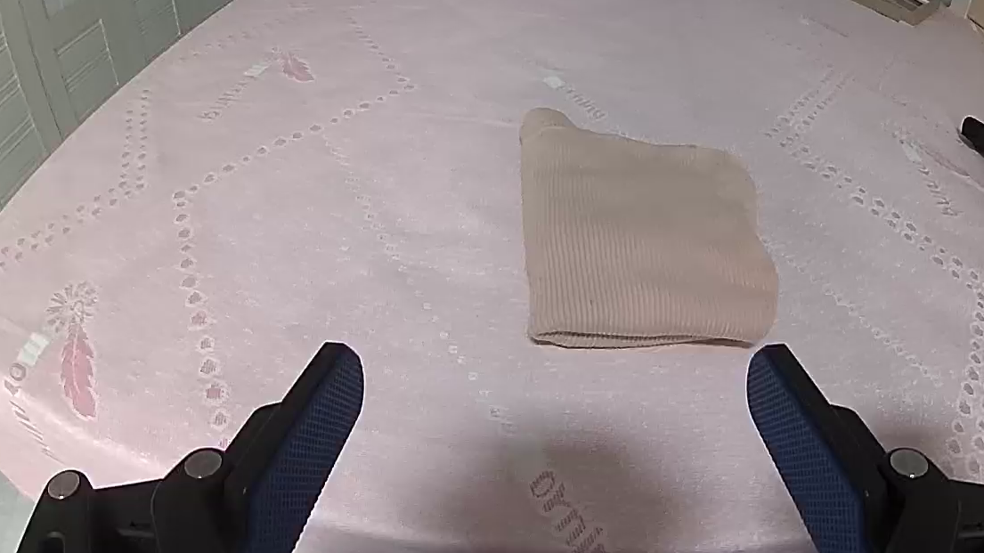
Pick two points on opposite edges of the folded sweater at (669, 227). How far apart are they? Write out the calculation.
Real size ≈ 19.9 cm
Endpoints: (523, 230), (758, 226)
Size in pixels = √((758 - 523)² + (230 - 226)²) = 235 px
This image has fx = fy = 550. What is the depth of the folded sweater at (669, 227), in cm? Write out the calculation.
Depth = focal length · real size / size in pixels = 550 · 19.9 / 235 = 46.6 cm
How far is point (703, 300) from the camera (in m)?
0.39
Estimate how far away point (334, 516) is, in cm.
28.4
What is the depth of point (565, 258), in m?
0.42
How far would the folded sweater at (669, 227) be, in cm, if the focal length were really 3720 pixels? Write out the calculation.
Depth = focal length · real size / size in pixels = 3720 · 19.9 / 235 = 315.0 cm
